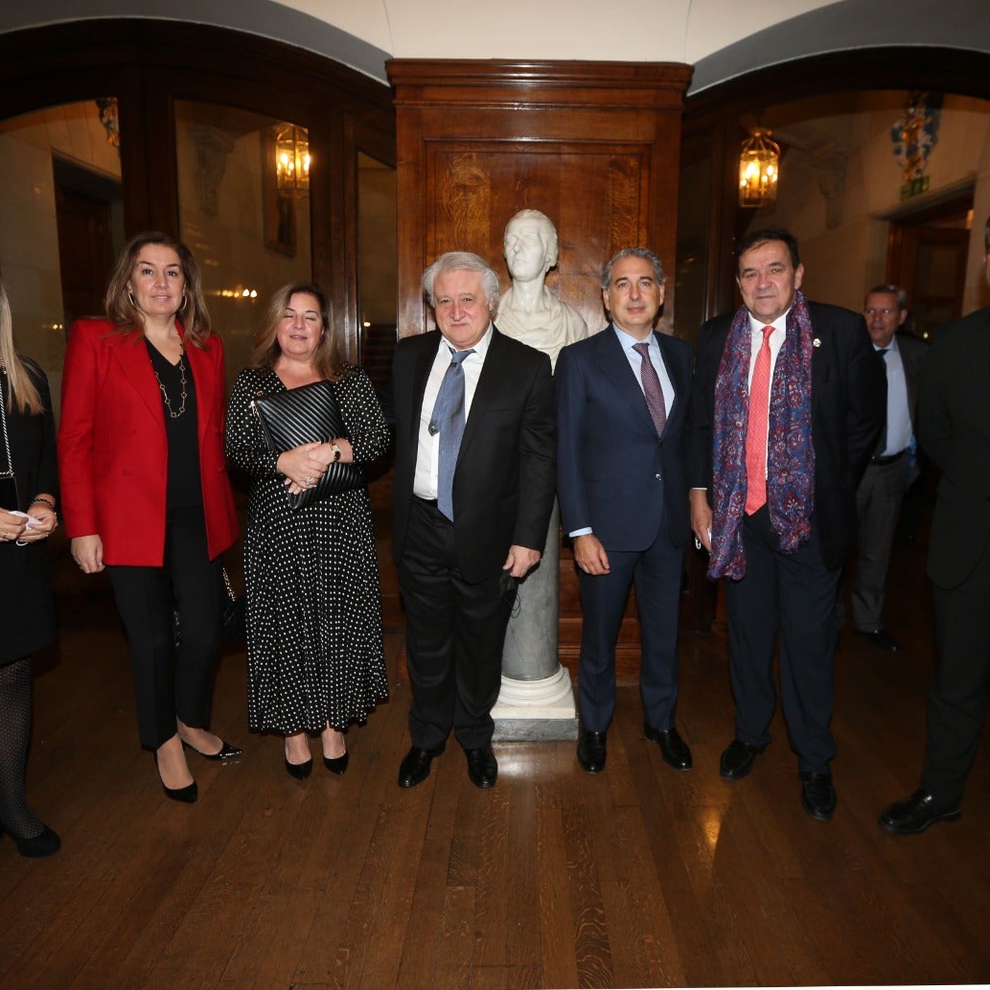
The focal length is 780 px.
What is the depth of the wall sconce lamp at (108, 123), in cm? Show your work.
Opposite edges: (106, 97), (110, 145)
Actual span ≈ 34.9 cm
Span in the image = sqrt((110 - 106)^2 + (145 - 97)^2) = 48 px
Depth = focal length * actual span / span in the image = 780 * 34.9 / 48 = 567.1 cm
